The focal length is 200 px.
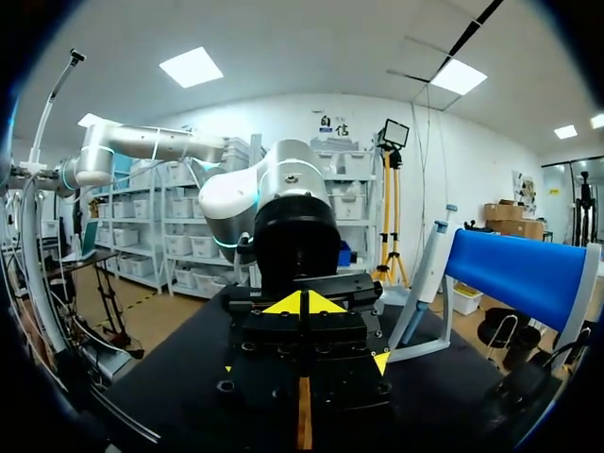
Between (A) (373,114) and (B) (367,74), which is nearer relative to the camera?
(B) (367,74)

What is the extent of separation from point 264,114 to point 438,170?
2.481 meters

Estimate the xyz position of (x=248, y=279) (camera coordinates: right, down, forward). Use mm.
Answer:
(-605, 622, 1975)

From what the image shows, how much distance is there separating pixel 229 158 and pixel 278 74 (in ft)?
3.801

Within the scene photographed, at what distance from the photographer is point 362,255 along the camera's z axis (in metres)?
2.197

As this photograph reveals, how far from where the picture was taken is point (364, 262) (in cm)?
188.4

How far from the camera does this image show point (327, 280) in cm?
16.7

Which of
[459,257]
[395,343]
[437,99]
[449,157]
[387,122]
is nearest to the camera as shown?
[459,257]

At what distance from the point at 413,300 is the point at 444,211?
2.676m

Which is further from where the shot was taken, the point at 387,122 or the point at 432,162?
the point at 432,162

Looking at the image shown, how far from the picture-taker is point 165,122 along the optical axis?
7.778 feet

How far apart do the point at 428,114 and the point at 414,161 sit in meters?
0.880

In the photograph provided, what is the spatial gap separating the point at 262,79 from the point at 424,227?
2765 millimetres

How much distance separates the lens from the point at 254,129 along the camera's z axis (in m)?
2.331

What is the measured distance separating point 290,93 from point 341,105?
70.0 cm

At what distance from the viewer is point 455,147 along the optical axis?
223.6cm

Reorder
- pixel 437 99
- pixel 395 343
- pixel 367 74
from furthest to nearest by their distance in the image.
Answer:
pixel 437 99 → pixel 367 74 → pixel 395 343

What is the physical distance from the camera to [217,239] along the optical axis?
1.043 ft

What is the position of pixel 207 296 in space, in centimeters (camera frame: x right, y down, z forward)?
(-109.7, 84.4, 190.0)

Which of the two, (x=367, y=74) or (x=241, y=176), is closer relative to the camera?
(x=241, y=176)

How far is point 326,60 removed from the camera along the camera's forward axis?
1599mm

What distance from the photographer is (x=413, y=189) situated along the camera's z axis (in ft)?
7.484

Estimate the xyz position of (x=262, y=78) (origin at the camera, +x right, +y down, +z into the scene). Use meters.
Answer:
(-0.519, -1.701, 1.908)
